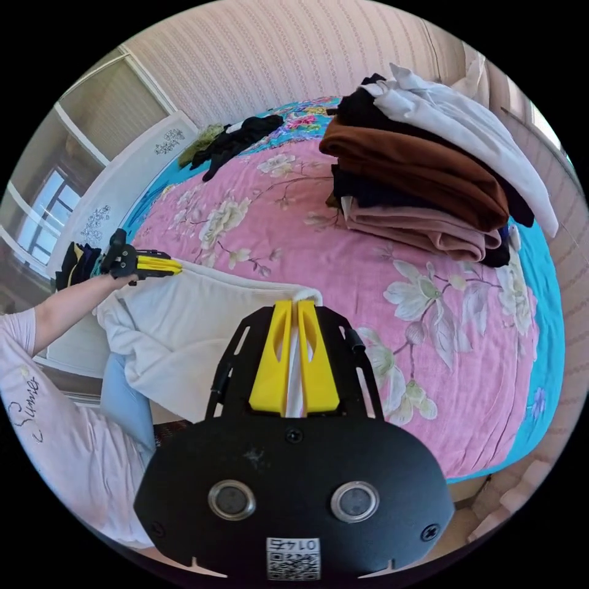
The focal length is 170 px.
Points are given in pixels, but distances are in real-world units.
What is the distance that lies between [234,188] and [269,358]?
534mm

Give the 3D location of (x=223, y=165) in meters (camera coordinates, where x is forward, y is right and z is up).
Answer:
(0.538, -0.299, 0.552)

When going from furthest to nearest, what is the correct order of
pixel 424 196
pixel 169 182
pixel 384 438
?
pixel 169 182 > pixel 424 196 > pixel 384 438

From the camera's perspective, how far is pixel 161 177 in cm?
88.2

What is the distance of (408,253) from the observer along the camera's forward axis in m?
0.230

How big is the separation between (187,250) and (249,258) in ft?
0.783

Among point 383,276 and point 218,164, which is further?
point 218,164

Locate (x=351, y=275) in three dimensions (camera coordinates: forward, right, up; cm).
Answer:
(24.5, 8.3, 3.7)

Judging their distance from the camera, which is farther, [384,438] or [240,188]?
[240,188]

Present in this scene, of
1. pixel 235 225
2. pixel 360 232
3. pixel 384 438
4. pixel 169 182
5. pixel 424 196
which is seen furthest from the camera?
pixel 169 182

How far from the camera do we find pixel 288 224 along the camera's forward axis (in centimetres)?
31.6

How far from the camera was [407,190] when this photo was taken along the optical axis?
17.0cm

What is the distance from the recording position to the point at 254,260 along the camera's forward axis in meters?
0.309

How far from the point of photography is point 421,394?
0.164 metres

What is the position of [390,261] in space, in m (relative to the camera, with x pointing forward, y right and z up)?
(0.235, 0.144, 0.060)

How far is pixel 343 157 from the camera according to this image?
17.9cm

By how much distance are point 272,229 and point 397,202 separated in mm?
230

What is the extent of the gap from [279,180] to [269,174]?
2.35 inches

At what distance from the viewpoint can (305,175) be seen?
1.160ft

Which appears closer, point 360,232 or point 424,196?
point 424,196

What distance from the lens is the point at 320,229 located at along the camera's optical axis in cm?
29.2

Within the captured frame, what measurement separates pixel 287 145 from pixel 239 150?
253 millimetres

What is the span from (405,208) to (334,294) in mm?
161
